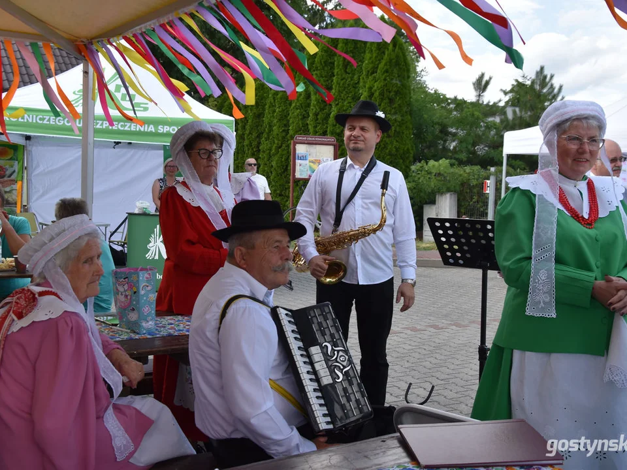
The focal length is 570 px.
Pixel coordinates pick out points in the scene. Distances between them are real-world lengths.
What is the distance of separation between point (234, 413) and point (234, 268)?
1.94 feet

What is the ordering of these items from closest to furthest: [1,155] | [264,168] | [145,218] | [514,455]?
1. [514,455]
2. [145,218]
3. [1,155]
4. [264,168]

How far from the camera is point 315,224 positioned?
172 inches

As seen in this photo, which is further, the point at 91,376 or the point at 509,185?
the point at 509,185

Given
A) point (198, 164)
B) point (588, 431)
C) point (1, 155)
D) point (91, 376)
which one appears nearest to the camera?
point (91, 376)

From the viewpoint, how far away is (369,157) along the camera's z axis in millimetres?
4152

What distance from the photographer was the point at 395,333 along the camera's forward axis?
288 inches

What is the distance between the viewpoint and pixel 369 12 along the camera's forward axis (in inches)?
94.2

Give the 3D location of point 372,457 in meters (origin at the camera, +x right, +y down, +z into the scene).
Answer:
(0.18, 0.69, 1.78)

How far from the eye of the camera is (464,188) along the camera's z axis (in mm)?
22279

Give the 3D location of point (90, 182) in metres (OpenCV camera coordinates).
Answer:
(-1.76, -0.41, 4.55)

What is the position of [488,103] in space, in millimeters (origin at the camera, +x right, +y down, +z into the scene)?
(13360, -10026, 43274)

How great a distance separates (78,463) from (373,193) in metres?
2.64

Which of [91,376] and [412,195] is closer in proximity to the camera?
[91,376]

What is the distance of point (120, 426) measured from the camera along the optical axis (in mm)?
2275

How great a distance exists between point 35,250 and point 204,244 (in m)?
1.26

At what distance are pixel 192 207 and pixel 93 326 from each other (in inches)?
46.1

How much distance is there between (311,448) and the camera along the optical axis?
226 cm

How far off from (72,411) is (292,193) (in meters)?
10.5

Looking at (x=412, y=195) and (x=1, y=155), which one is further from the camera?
(x=412, y=195)

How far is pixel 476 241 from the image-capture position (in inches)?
147

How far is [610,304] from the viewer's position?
239 centimetres

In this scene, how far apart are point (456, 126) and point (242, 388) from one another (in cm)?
3306
